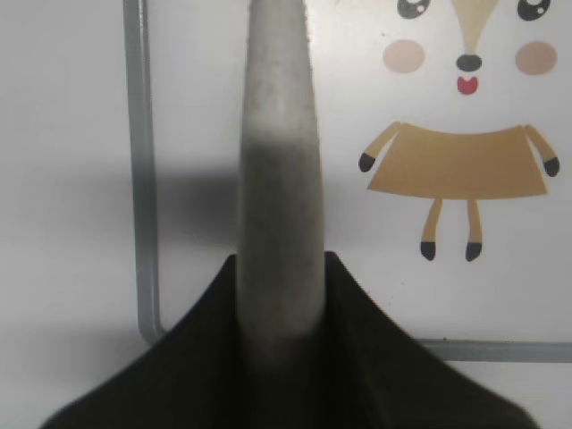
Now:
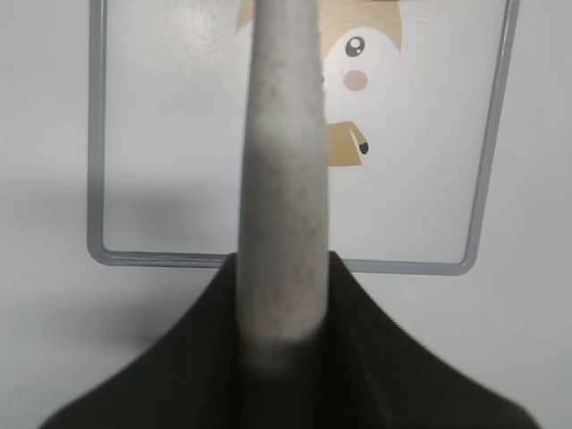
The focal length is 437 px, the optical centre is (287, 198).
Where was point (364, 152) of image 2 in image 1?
[552, 173]
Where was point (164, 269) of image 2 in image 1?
hidden
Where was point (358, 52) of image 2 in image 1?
[540, 12]
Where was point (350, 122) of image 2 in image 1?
[529, 127]
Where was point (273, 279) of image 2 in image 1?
moved
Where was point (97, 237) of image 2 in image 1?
[151, 311]
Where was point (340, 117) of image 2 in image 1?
[511, 119]
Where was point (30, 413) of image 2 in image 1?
out of view
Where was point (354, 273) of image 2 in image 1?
[531, 360]
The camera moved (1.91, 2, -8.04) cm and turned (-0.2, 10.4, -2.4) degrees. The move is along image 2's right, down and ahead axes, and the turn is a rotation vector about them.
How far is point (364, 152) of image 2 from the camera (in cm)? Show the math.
In image 1: (552, 173)
Lens distortion: small
Without the rotation = (552, 173) rotated by (0.2, -10.4, 2.4) degrees = (454, 182)
Parallax in x = 454 - 364 = 90 px
Pixels from centre = 454 - 287 = 167 px
Depth = (focal length · move right - pixels from centre · move ahead) / parallax = (437 · 1.91 - 167 · (-8.04)) / 90 = (834.67 - (-1342.68)) / 90 = 2177.35 / 90 = 24.2 cm
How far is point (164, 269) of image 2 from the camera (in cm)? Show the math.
In image 1: hidden, so can't triangulate
Depth ≈ 25.1 cm
